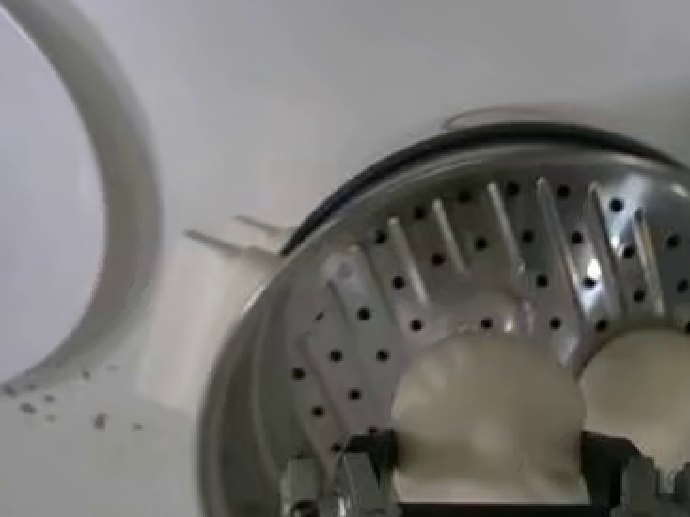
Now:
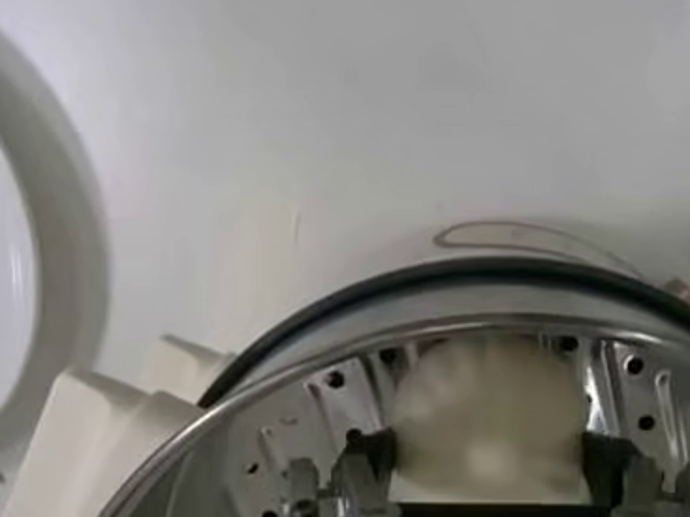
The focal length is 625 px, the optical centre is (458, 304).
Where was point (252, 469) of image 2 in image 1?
[319, 316]
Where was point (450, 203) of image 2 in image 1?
[453, 96]
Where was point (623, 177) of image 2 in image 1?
[604, 60]
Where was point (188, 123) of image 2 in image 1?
[216, 40]
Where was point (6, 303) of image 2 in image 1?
[75, 218]
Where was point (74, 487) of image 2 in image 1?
[196, 324]
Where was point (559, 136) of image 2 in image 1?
[545, 26]
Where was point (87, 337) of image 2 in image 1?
[147, 243]
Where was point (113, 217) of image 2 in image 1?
[158, 133]
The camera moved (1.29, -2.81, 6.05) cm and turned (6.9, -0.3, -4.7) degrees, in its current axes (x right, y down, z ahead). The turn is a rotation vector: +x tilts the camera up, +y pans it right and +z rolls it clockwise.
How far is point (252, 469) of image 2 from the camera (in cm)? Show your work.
In image 1: (319, 316)
Lens distortion: small
With the camera's turn undone = (319, 316) rotated by (-6.9, 0.3, 4.7) degrees = (318, 380)
Shift in y = 380 - 469 = -89 px
Pixels from centre = 380 - 304 = 76 px
Depth = (focal length * move down - pixels from centre * move ahead) / shift = (625 * (-2.81) - 76 * 6.05) / (-89) = (-1756.25 - 459.8) / (-89) = -2216.05 / (-89) = 24.9 cm
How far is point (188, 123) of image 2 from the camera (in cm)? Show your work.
In image 1: (216, 40)
Lens distortion: small
With the camera's turn undone = (216, 40) rotated by (-6.9, 0.3, 4.7) degrees = (249, 108)
Shift in x = 249 - 188 = 61 px
Pixels from centre = 249 - 458 = -209 px
Depth = (focal length * move right - pixels from centre * move ahead) / shift = (625 * 1.29 - (-209) * 6.05) / 61 = (806.25 - (-1264.45)) / 61 = 2070.7 / 61 = 33.9 cm
